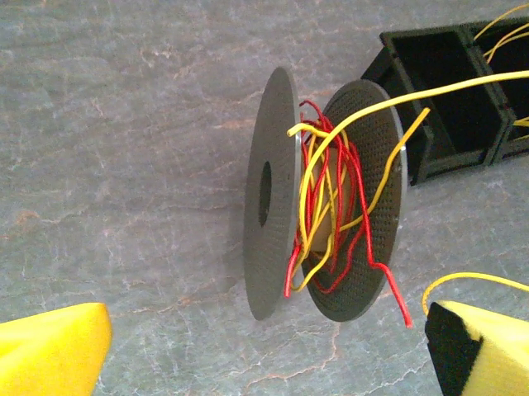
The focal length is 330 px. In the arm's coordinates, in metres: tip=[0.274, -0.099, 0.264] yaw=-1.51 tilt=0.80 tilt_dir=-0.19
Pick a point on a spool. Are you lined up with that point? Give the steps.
Spool: at (274, 167)
Where the gripper would land if lowered straight down: (207, 308)
Offset right in the picture ≈ 0.029 m
Offset up in the picture ≈ 0.088 m
Picture right, in the arm's axes = (cos(yaw), sin(yaw)) = (cos(-1.51), sin(-1.51)) = (0.061, -0.998)
Picture up, in the arm's axes = (-sin(yaw), cos(yaw)) = (0.998, 0.061)
Move = offset right × picture right + offset up × picture up = 0.029 × (0.061, -0.998) + 0.088 × (0.998, 0.061) = (0.090, -0.024) m
Goal = tip + move = (0.274, -0.099) + (0.090, -0.024) = (0.364, -0.123) m
Length of the move = √(0.090² + (-0.024)²) = 0.093 m
Lined up (within 0.02 m)? 0.093 ≥ 0.02, so no
